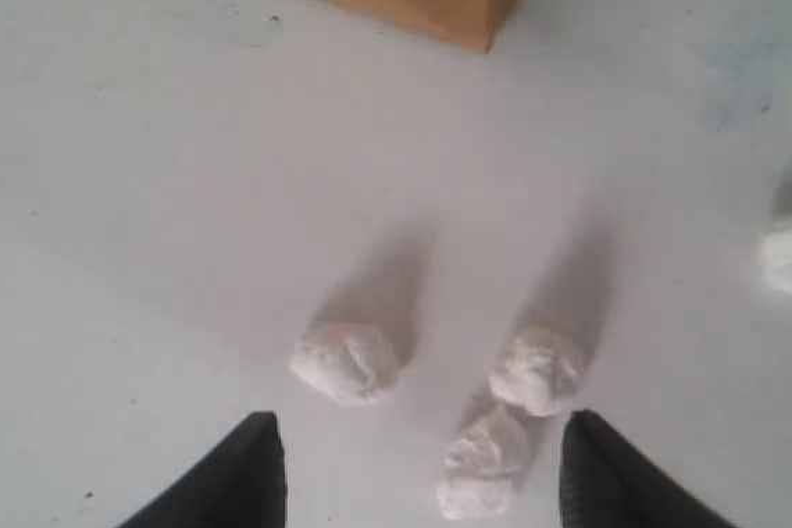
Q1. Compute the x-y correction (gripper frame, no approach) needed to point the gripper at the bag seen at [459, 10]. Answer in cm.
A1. 0.9 centimetres right, 7.4 centimetres up

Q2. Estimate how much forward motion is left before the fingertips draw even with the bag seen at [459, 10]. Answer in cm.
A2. About 7.5 centimetres

